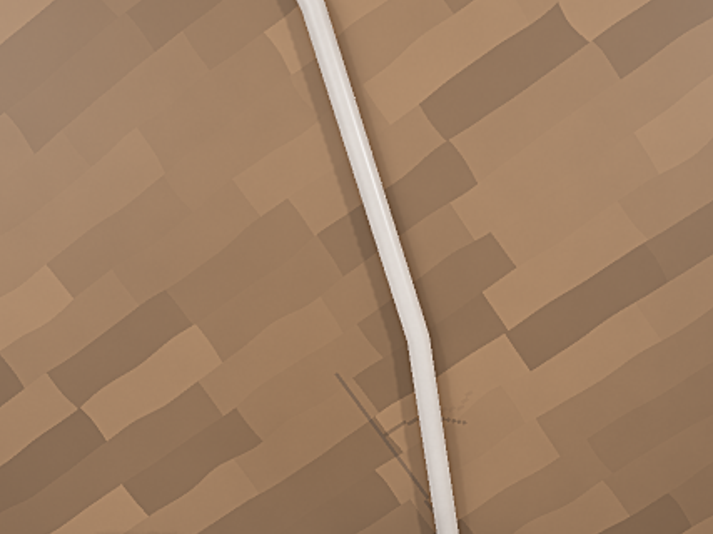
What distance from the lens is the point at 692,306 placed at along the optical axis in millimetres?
135

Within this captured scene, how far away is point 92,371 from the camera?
13.7cm

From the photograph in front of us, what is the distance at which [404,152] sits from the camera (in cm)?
13.0

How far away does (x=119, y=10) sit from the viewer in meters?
0.127

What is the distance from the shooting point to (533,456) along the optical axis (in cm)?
13.9

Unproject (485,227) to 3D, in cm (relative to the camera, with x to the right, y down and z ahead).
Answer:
(2.4, -0.7, 13.3)

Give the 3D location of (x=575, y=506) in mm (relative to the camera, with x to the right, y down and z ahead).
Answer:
(43, 48, 141)

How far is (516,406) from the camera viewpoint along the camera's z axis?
138 mm

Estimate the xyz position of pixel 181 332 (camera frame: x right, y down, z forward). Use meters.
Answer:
(-0.035, 0.013, 0.136)

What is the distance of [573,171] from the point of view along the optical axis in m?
0.131

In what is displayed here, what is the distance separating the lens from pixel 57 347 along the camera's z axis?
136 mm

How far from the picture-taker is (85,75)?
12.9cm
